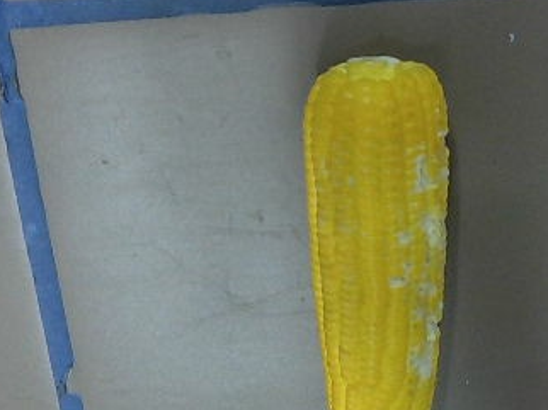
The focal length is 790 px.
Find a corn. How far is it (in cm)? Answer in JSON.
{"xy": [376, 109], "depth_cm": 25.8}
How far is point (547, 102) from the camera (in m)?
0.303
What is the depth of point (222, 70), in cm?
29.5
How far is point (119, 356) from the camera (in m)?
0.332
